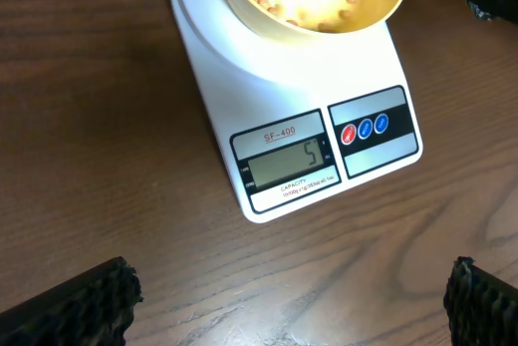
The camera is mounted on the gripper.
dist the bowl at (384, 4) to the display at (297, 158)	0.11 meters
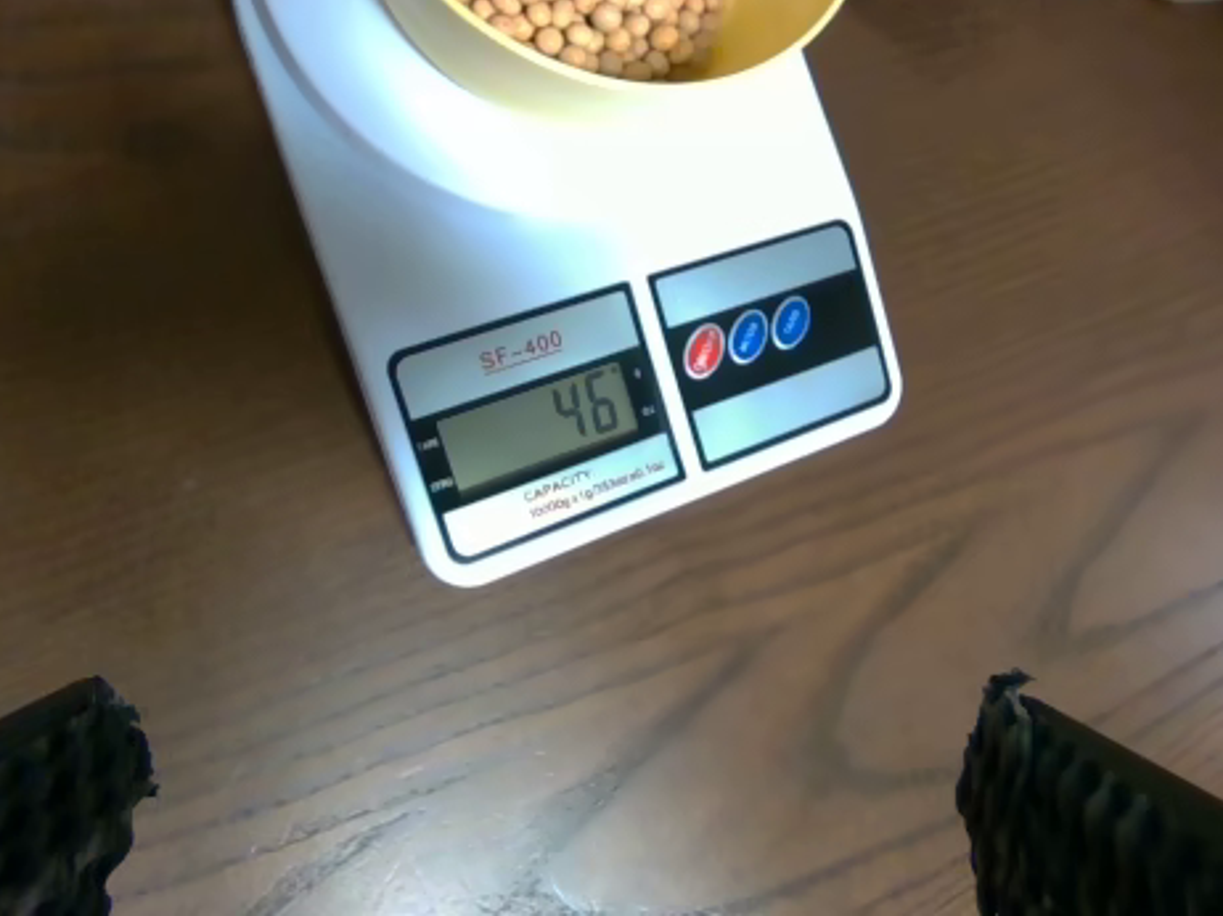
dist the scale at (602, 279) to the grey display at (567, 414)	0.04 meters
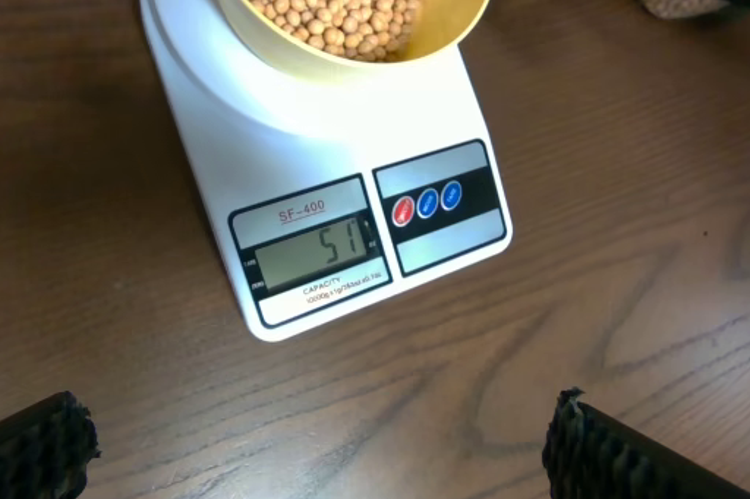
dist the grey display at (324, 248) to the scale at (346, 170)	0.04 meters
